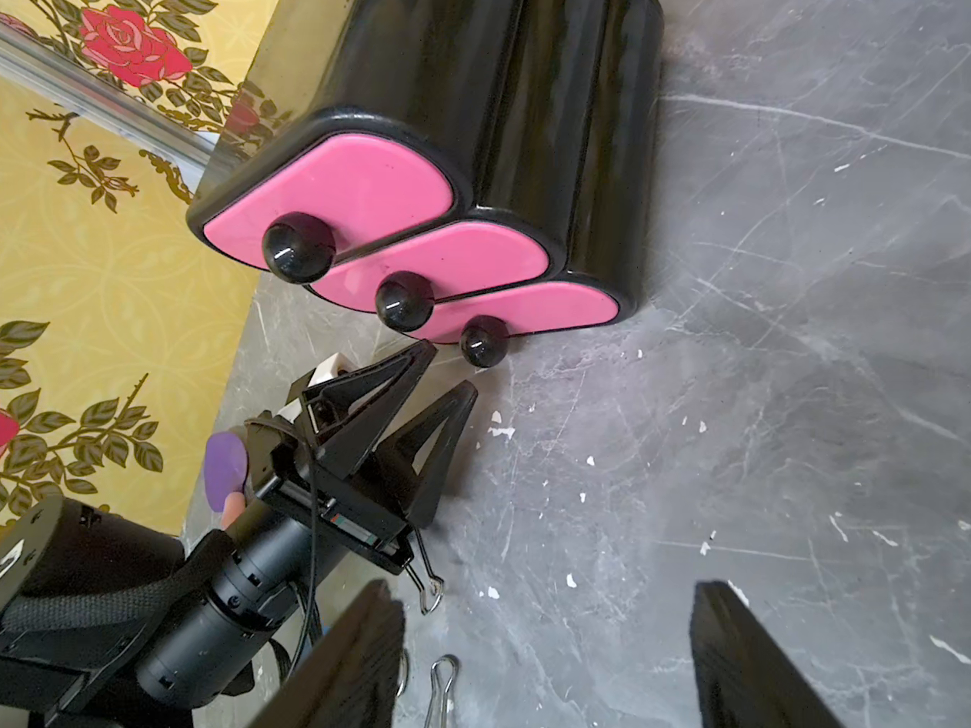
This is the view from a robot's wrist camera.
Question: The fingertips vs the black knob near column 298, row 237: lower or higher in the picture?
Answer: lower

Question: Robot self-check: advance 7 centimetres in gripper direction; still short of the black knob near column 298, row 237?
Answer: yes

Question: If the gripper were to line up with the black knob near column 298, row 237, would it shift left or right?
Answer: left

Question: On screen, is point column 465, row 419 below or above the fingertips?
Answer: above

